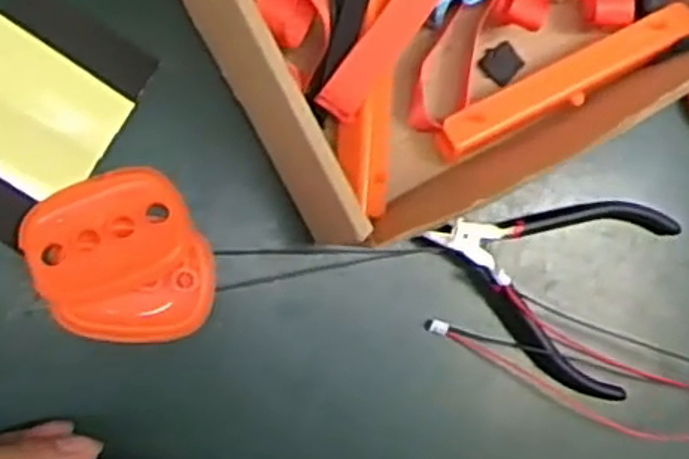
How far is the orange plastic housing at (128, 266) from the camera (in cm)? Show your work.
Edge pixels: (17, 247), (211, 247)
Physical size ≈ 7.5 cm
Size in the image = 211 - 17 = 194 px
Focal length ≈ 870 px
Depth = focal length * physical size / size in the image = 870 * 7.5 / 194 = 33.6 cm
